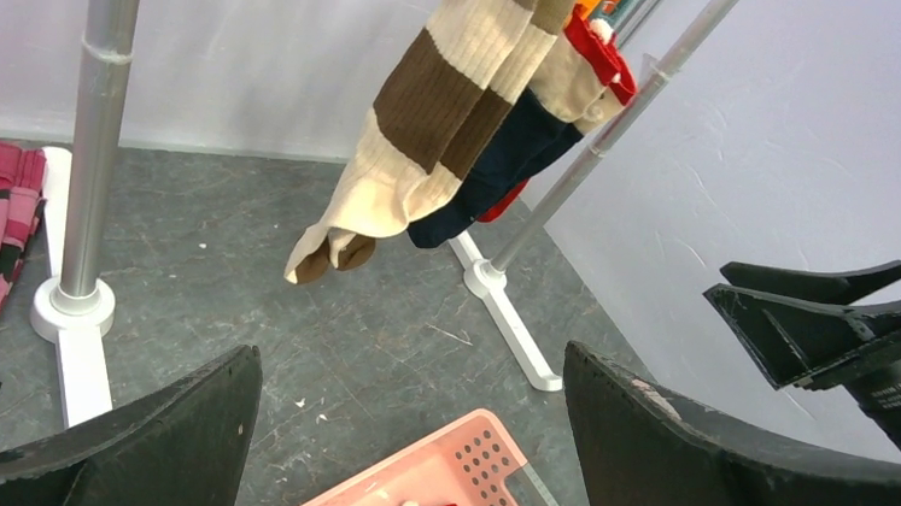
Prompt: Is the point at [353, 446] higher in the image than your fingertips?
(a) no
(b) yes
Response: a

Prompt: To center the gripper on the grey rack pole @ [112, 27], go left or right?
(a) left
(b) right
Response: a

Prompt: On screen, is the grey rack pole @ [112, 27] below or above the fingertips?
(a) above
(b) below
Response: a

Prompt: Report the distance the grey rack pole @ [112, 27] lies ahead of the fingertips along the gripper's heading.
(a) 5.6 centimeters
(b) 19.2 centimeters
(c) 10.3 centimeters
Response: b

